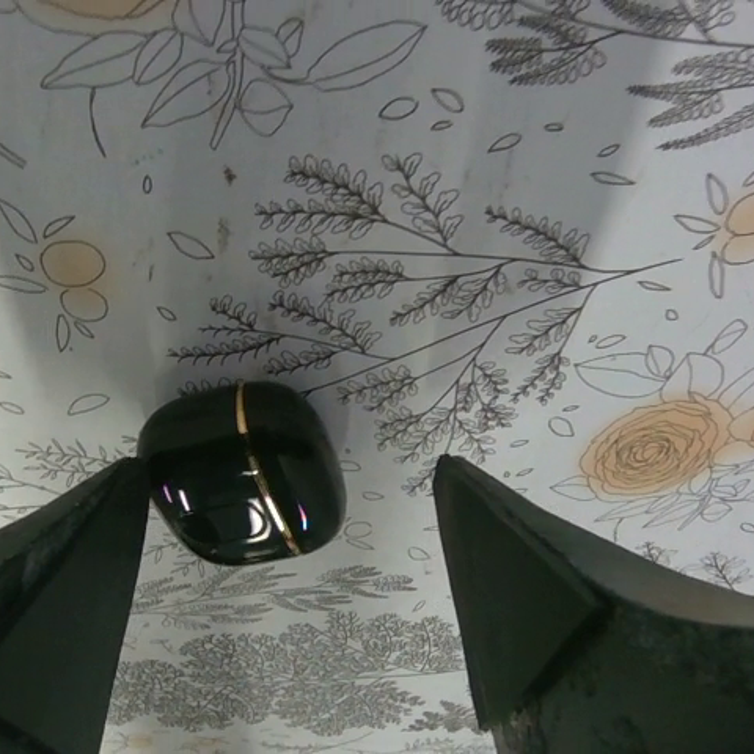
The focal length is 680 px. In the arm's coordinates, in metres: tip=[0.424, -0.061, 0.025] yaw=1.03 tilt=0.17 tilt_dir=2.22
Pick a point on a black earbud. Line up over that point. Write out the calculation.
Black earbud: at (239, 456)
Going straight down, the gripper lands at: (290, 468)
Offset right in the picture ≈ -0.011 m
Offset up in the picture ≈ 0.005 m
Picture right, in the arm's axes = (cos(yaw), sin(yaw)) = (cos(1.03), sin(1.03)) = (0.515, 0.857)
Picture up, in the arm's axes = (-sin(yaw), cos(yaw)) = (-0.857, 0.515)
Move = offset right * picture right + offset up * picture up = -0.011 * (0.515, 0.857) + 0.005 * (-0.857, 0.515) = (-0.010, -0.007) m
Target = tip + move = (0.424, -0.061) + (-0.010, -0.007) = (0.414, -0.068) m
Distance to move = sqrt((-0.010)^2 + (-0.007)^2) = 0.012 m
Lined up to begin with (within 0.02 m)? 0.012 < 0.02, so yes
